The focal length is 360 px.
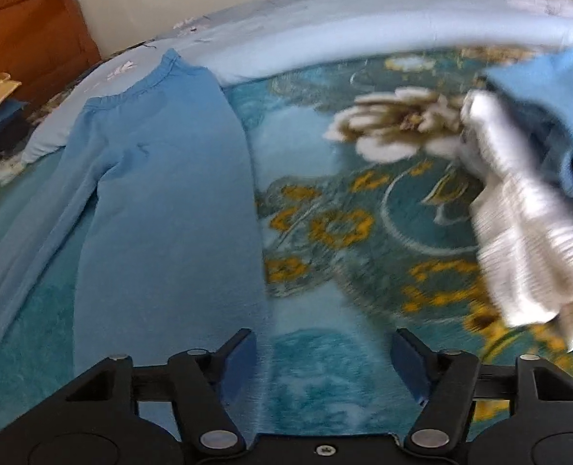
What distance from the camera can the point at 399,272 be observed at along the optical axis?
0.610ft

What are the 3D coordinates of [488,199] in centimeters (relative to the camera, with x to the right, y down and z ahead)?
(9.9, -1.7, 15.6)

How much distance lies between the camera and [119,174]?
14.28 inches

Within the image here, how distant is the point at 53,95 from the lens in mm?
1203

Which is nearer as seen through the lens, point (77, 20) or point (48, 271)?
point (48, 271)

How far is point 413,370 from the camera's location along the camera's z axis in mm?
95

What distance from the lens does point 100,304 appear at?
227 millimetres

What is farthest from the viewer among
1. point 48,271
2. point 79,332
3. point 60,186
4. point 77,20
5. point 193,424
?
point 77,20

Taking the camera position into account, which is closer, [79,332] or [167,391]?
[167,391]

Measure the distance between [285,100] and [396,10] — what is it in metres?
0.324

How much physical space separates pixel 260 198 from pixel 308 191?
3.6 cm

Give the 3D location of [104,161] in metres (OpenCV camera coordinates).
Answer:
(-0.216, -0.084, 0.381)

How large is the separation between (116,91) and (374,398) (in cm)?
61.5

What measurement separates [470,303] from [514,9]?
678 mm

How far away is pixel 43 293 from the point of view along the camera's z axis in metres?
0.258

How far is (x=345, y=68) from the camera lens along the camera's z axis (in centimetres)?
47.1

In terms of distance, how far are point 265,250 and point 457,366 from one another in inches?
6.25

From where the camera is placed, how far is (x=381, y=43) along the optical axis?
18.61 inches

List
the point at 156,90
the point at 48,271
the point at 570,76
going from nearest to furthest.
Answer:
1. the point at 570,76
2. the point at 48,271
3. the point at 156,90

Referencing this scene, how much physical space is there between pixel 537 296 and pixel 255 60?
19.72 inches

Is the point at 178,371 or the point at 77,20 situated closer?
the point at 178,371

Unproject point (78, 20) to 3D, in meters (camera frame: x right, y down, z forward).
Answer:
(-1.084, -1.065, 1.361)

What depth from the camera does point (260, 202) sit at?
263 millimetres
